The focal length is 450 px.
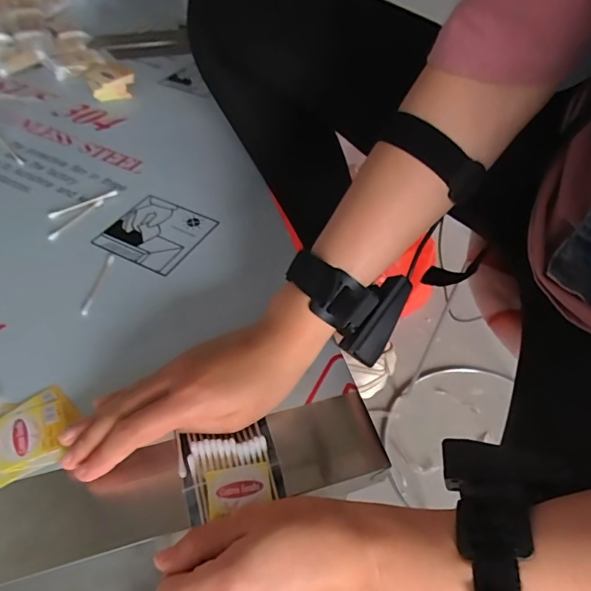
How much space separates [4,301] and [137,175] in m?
0.21

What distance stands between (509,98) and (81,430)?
1.090 ft

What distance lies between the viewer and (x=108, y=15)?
3.390 feet

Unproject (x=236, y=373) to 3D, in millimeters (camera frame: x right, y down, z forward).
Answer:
(-37, 50, 283)

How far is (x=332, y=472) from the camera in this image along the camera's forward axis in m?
0.29

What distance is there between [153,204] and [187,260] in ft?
0.31

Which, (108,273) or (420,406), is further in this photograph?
(420,406)

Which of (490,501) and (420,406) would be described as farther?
(420,406)

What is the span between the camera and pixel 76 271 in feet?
1.33

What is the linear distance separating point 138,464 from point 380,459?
16.0cm

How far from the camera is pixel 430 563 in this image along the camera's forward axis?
21.5 cm

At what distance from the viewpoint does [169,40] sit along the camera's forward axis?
2.692 feet

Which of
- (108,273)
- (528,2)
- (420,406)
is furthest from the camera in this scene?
(420,406)

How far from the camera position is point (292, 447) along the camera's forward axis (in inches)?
11.68

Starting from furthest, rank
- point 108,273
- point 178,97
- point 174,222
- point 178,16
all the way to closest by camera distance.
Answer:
point 178,16
point 178,97
point 174,222
point 108,273

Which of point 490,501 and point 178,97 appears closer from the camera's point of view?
point 490,501

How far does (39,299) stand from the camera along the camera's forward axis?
1.261ft

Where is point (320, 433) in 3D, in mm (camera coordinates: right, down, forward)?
(18, 96, 306)

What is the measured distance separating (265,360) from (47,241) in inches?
10.91

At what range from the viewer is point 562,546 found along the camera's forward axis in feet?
0.66

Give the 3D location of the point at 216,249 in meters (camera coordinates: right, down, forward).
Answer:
(-0.077, -0.044, 0.441)

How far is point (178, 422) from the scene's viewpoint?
272 mm

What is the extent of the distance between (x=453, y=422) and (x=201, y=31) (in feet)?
2.32
